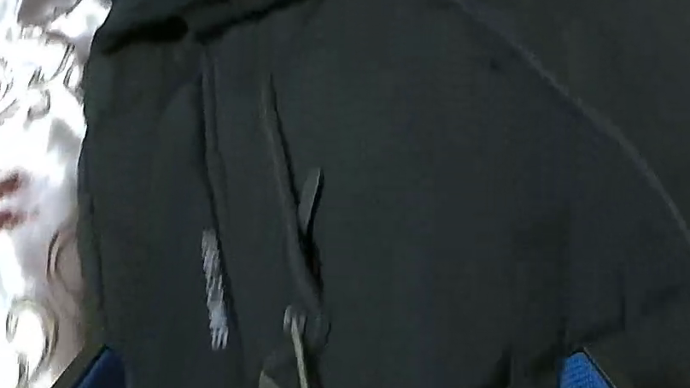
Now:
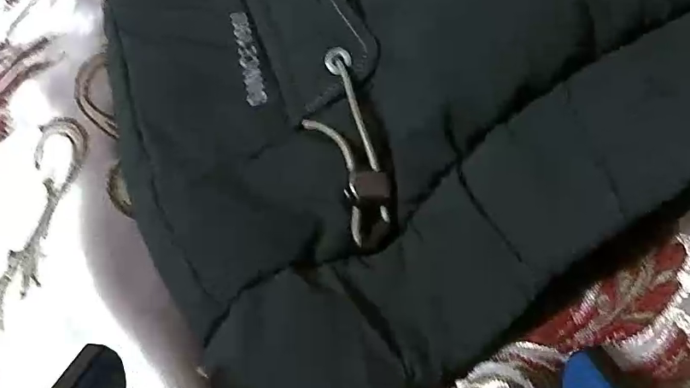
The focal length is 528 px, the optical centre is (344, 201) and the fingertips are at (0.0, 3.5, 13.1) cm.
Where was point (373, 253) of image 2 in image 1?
out of view
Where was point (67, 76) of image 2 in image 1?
[39, 244]
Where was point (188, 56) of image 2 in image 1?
[158, 269]
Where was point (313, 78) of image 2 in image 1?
[271, 331]
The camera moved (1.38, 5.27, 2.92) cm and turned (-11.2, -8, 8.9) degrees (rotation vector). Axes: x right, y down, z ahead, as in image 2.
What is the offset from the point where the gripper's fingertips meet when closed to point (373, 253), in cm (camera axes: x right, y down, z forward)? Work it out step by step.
Match in image 1: out of view, so can't triangulate
Depth ≈ 12.3 cm
Right of the camera = (x - centre x) × depth / focal length = (373 - 344) × 12.3 / 528 = 0.7 cm
Down from the camera = (y - centre y) × depth / focal length = (253 - 201) × 12.3 / 528 = 1.2 cm
Offset = (right, down, depth) - fingertips = (0.7, 1.2, 12.3) - (0.0, 3.5, 13.1) = (0.7, -2.3, -0.8) cm
Is that point where the fingertips would close? no
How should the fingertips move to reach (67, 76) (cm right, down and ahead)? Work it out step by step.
Match in image 1: (39, 244)
Lens distortion: too large to triangulate
Depth ≈ 21.4 cm
Right of the camera ≈ -12.8 cm
Down from the camera ≈ -5.8 cm
Offset = (right, down, depth) - fingertips = (-12.8, -5.8, 21.4) - (0.0, 3.5, 13.1) = (-12.8, -9.3, 8.3) cm
Is that point where the fingertips would close? no
